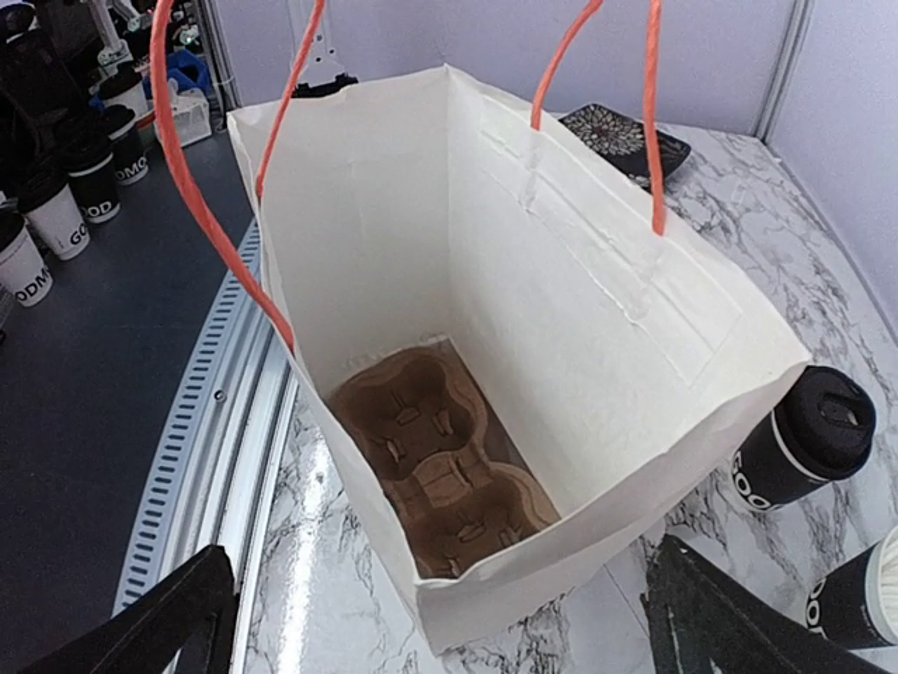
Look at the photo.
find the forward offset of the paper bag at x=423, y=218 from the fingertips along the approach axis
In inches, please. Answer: About 8.7 inches.
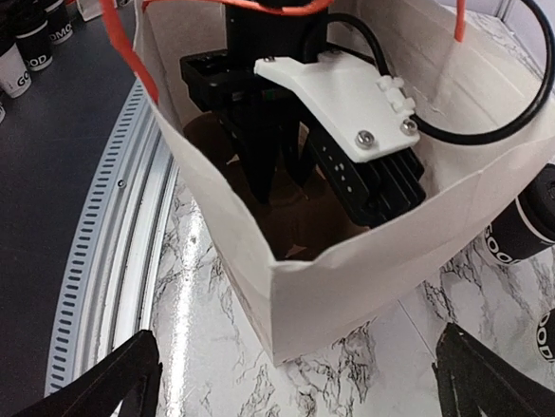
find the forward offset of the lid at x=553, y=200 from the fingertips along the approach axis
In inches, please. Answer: About 5.9 inches.
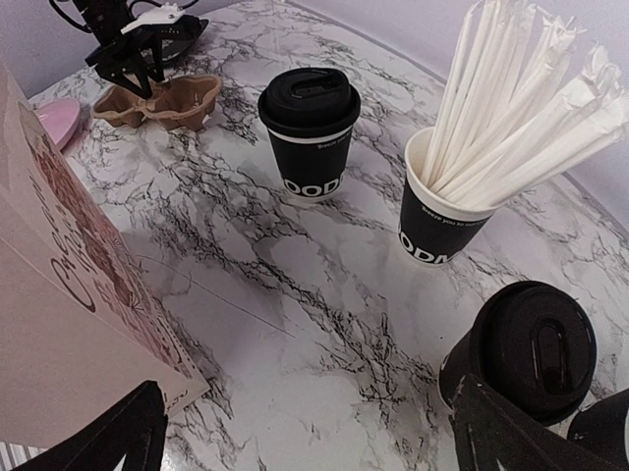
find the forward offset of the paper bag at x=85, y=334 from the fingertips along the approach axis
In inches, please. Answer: About 0.8 inches.
